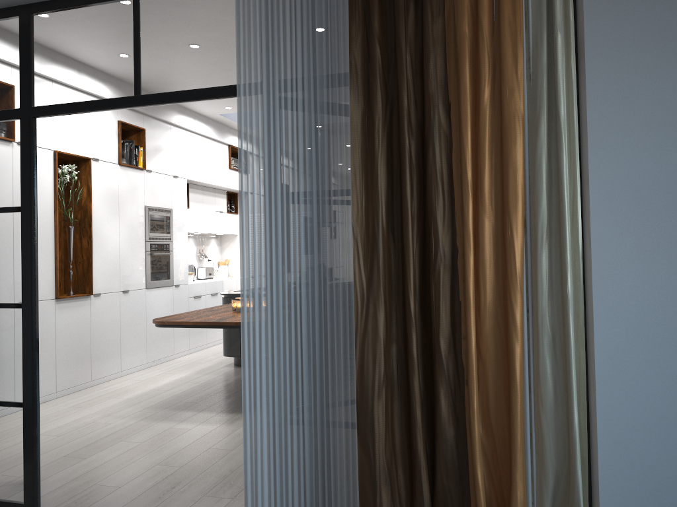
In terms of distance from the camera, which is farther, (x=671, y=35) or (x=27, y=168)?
(x=27, y=168)

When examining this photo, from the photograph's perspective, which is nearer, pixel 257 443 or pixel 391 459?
pixel 391 459

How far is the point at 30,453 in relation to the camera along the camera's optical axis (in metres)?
3.06

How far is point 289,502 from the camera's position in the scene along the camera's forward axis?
238 centimetres

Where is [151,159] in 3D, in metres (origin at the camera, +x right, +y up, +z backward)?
(-2.31, 0.97, -7.24)

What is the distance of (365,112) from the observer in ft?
7.29

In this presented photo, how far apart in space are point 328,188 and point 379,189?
26cm

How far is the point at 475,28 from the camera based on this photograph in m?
2.19

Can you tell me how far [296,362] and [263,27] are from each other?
1405mm

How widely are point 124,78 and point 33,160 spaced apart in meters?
0.67

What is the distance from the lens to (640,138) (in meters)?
2.10

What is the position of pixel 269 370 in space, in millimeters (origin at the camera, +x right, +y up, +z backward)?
(-285, -545, -2417)

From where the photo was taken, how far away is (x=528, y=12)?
2.15 meters

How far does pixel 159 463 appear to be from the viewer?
3808 mm

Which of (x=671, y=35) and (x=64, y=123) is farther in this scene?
(x=64, y=123)

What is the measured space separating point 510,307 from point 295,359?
0.89 metres

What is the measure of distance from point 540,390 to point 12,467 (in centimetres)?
273

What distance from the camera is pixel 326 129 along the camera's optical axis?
7.78 feet

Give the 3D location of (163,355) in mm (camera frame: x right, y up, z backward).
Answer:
(-2199, -1477, -7370)

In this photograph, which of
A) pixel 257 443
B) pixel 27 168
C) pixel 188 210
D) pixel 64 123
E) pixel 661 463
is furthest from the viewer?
pixel 188 210

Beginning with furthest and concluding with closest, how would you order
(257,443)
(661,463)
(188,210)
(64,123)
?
(188,210)
(64,123)
(257,443)
(661,463)

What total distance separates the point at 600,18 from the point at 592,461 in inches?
66.1

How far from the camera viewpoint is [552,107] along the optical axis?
2121mm
